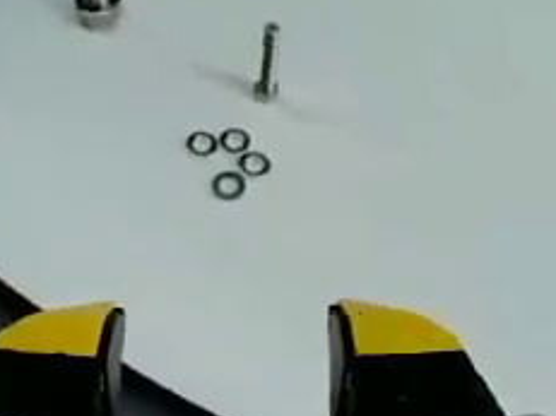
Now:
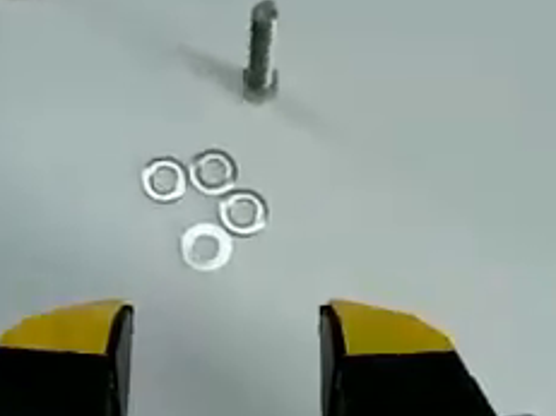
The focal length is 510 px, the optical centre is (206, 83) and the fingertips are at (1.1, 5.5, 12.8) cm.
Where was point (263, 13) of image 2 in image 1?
[271, 30]
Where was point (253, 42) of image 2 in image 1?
[265, 54]
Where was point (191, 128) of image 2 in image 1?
[221, 116]
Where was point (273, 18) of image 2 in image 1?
[276, 32]
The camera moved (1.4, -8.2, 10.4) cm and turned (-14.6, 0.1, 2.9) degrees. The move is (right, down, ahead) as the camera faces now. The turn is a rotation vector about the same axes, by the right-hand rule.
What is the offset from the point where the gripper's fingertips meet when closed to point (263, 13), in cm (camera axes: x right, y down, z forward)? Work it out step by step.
Match in image 1: (271, 30)
Lens distortion: small
With the camera's turn undone = (271, 30) rotated by (14.6, -0.1, -2.9) degrees = (268, -111)
Parallax in y = -111 - 13 = -124 px
Pixels from centre = -111 - 83 = -194 px
Depth = (focal length * move down - pixels from centre * move ahead) / parallax = (510 * (-8.2) - (-194) * 10.4) / (-124) = (-4182 - (-2017.6)) / (-124) = -2164.4 / (-124) = 17.5 cm
Right of the camera = (x - centre x) * depth / focal length = (263 - 206) * 17.5 / 510 = 2.0 cm
Down from the camera = (y - centre y) * depth / focal length = (13 - 83) * 17.5 / 510 = -2.4 cm
From the fingertips = (right, down, depth) - fingertips = (2.0, -2.4, 17.5) - (1.1, 5.5, 12.8) = (0.9, -7.9, 4.7) cm
Would the fingertips close on that exact spot? no
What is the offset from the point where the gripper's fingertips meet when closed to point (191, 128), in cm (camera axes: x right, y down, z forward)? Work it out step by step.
Match in image 1: (221, 116)
Lens distortion: small
With the camera's turn undone = (221, 116) rotated by (14.6, -0.1, -2.9) degrees = (219, -16)
Parallax in y = -16 - 128 = -144 px
Pixels from centre = -16 - 83 = -99 px
Depth = (focal length * move down - pixels from centre * move ahead) / parallax = (510 * (-8.2) - (-99) * 10.4) / (-144) = (-4182 - (-1029.6)) / (-144) = -3152.4 / (-144) = 21.9 cm
Right of the camera = (x - centre x) * depth / focal length = (191 - 206) * 21.9 / 510 = -0.6 cm
Down from the camera = (y - centre y) * depth / focal length = (128 - 83) * 21.9 / 510 = 1.9 cm
From the fingertips = (right, down, depth) - fingertips = (-0.6, 1.9, 21.9) - (1.1, 5.5, 12.8) = (-1.7, -3.6, 9.1) cm
Would the fingertips close on that exact spot? no
